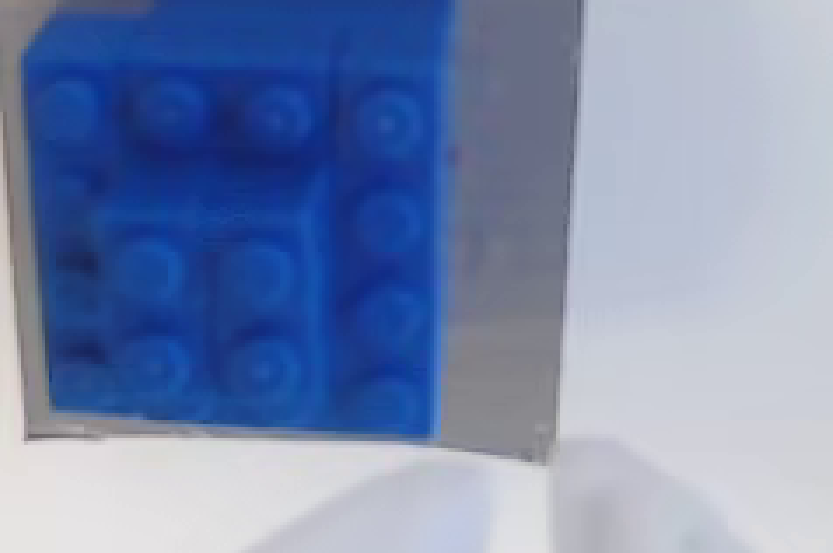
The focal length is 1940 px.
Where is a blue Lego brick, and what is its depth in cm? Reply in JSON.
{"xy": [236, 127], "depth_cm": 14.6}
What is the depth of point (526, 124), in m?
0.165
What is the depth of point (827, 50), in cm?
15.9
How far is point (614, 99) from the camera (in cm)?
16.3
